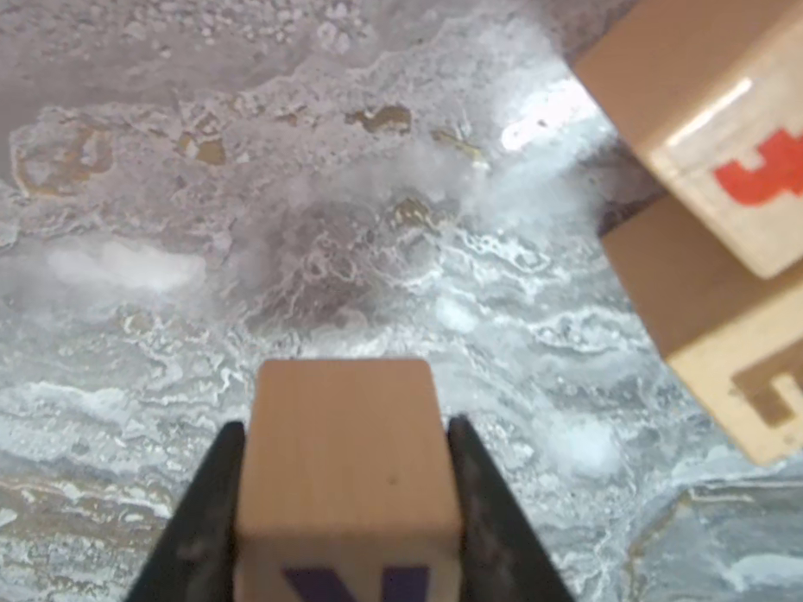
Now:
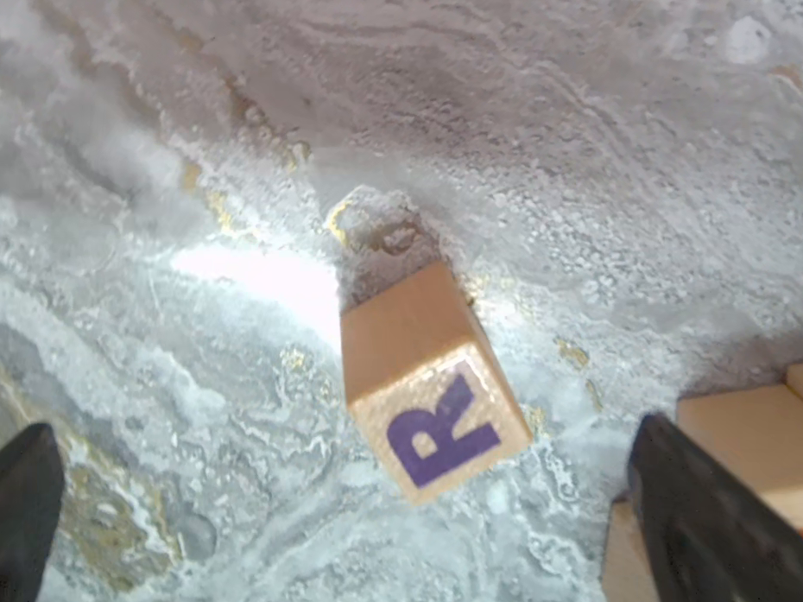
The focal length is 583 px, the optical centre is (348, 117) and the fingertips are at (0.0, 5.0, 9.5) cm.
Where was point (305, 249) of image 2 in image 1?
[35, 226]
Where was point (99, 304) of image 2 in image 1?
out of view
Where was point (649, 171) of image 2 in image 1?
out of view
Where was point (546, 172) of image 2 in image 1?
out of view
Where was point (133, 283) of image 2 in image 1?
out of view
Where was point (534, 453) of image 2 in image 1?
[449, 249]
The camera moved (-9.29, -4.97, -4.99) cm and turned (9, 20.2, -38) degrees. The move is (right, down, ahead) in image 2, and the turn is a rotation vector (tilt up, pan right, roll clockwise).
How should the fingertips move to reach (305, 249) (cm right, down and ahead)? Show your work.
Same point in image 1: (35, 226)
Lens distortion: small
With the camera's turn undone = (35, 226) rotated by (-9, -20.2, 38) degrees = (-339, -9)
Disparity in x = -339 − 305 = -644 px
Pixels from centre = -339 − 348 = -687 px
Depth = (focal length × move right − pixels from centre × move ahead) / disparity = (583 × (-9.29) − (-687) × (-4.99)) / (-644) = (-5416.07 − 3428.13) / (-644) = -8844.2 / (-644) = 13.7 cm
Right of the camera ≈ -1.0 cm
Down from the camera ≈ 2.9 cm
From the fingertips = (right, down, depth) − fingertips = (-1.0, 2.9, 13.7) − (0.0, 5.0, 9.5) = (-1.0, -2.1, 4.2) cm
Between the fingers? no
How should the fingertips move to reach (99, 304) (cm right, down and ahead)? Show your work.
Same point in image 1: out of view, so can't triangulate
Depth by eye ≈ 13.9 cm
Right of the camera ≈ -5.9 cm
Down from the camera ≈ 4.2 cm
From the fingertips = (right, down, depth) − fingertips = (-5.9, 4.2, 13.9) − (0.0, 5.0, 9.5) = (-5.9, -0.8, 4.4) cm
Between the fingers? no
